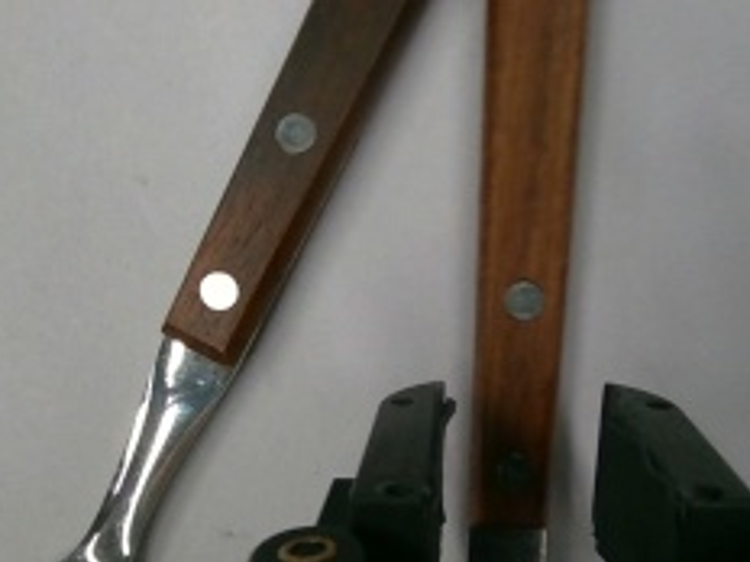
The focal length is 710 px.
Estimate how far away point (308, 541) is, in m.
0.070
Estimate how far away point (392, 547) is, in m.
0.072
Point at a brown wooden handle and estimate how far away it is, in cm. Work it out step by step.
Location: (341, 56)
Opposite edges: (246, 145), (331, 186)
Size in pixels = sqrt((331 - 246)**2 + (186 - 145)**2) = 94 px
True size ~ 1.4 cm
Depth = focal length * true size / size in pixels = 710 * 1.4 / 94 = 10.6 cm
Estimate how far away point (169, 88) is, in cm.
11.4
